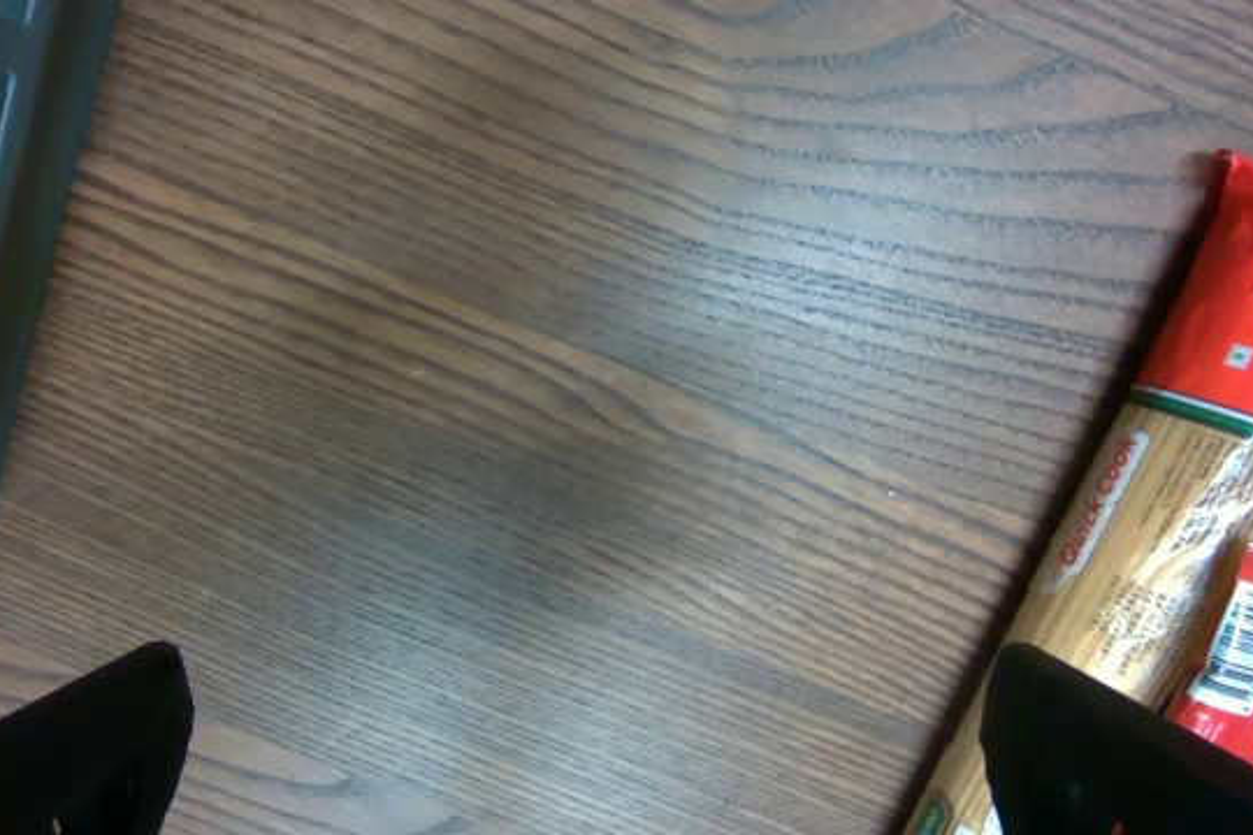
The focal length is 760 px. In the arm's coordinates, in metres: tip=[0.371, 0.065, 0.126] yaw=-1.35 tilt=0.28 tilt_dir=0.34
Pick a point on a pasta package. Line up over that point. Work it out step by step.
Pasta package: at (1214, 420)
Where the gripper would land: (588, 455)
Gap right in the picture ≈ 0.162 m
Gap up in the picture ≈ 0.018 m
Picture right, in the arm's axes = (cos(yaw), sin(yaw)) = (cos(-1.35), sin(-1.35)) = (0.219, -0.976)
Picture up, in the arm's axes = (-sin(yaw), cos(yaw)) = (0.976, 0.219)
Move = gap right · picture right + gap up · picture up = 0.162 · (0.219, -0.976) + 0.018 · (0.976, 0.219) = (0.053, -0.154) m
Target = tip + move = (0.371, 0.065) + (0.053, -0.154) = (0.424, -0.089) m
Distance to move = √(0.053² + (-0.154)²) = 0.163 m
Lined up already (within 0.02 m)? 0.163 ≥ 0.02, so no
